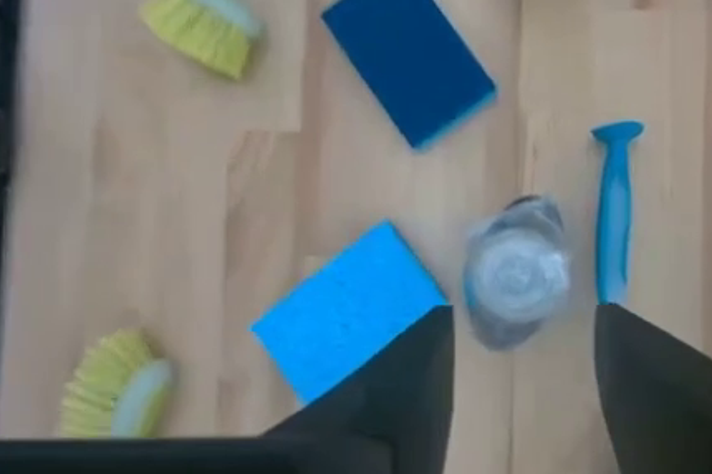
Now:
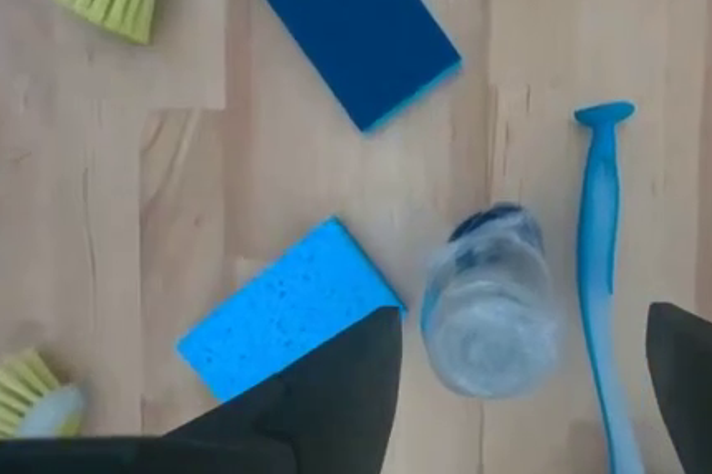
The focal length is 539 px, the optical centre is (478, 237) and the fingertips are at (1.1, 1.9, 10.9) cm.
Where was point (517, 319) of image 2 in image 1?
[540, 252]
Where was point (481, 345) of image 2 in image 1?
[509, 271]
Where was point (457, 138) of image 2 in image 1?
[492, 154]
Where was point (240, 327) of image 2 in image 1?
[306, 312]
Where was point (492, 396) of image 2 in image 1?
[520, 326]
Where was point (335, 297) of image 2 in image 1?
[386, 287]
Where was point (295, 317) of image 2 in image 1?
[352, 304]
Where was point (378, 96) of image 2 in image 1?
[427, 120]
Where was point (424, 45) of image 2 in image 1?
[465, 78]
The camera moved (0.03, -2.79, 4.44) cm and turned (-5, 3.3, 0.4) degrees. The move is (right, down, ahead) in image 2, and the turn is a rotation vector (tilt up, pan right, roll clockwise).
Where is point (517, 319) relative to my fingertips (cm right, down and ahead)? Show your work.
Same point in image 1: (540, 252)
Lens distortion: small
With the camera's turn undone = (540, 252) rotated by (5, -3.3, -0.4) degrees = (509, 205)
Parallax in y = 205 - 319 = -114 px
Pixels from centre = 205 - 237 = -32 px
Depth = (focal length * move down - pixels from centre * move ahead) / parallax = (539 * (-2.79) - (-32) * 4.44) / (-114) = (-1503.81 - (-142.08)) / (-114) = -1361.73 / (-114) = 11.9 cm
Right of the camera = (x - centre x) * depth / focal length = (517 - 478) * 11.9 / 539 = 0.9 cm
Down from the camera = (y - centre y) * depth / focal length = (319 - 237) * 11.9 / 539 = 1.8 cm
Offset = (right, down, depth) - fingertips = (0.9, 1.8, 11.9) - (1.1, 1.9, 10.9) = (-0.2, -0.1, 1.0) cm
Between the fingers? maybe
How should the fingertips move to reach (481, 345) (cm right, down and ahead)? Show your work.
Same point in image 1: (509, 271)
Lens distortion: small
With the camera's turn undone = (509, 271) rotated by (5, -3.3, -0.4) degrees = (478, 224)
Parallax in y = 224 - 345 = -121 px
Pixels from centre = 224 - 237 = -13 px
Depth = (focal length * move down - pixels from centre * move ahead) / parallax = (539 * (-2.79) - (-13) * 4.44) / (-121) = (-1503.81 - (-57.72)) / (-121) = -1446.09 / (-121) = 12.0 cm
Right of the camera = (x - centre x) * depth / focal length = (481 - 478) * 12.0 / 539 = 0.1 cm
Down from the camera = (y - centre y) * depth / focal length = (345 - 237) * 12.0 / 539 = 2.4 cm
Offset = (right, down, depth) - fingertips = (0.1, 2.4, 12.0) - (1.1, 1.9, 10.9) = (-1.0, 0.5, 1.1) cm
Between the fingers? maybe
